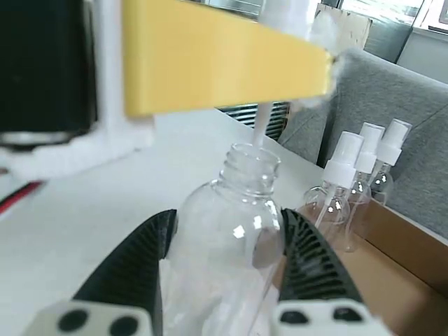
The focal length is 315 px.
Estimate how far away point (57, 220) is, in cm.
29.8
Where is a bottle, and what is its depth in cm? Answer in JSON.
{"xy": [224, 211], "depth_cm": 11.3}
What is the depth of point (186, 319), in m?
0.121
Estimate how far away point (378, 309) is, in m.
0.318
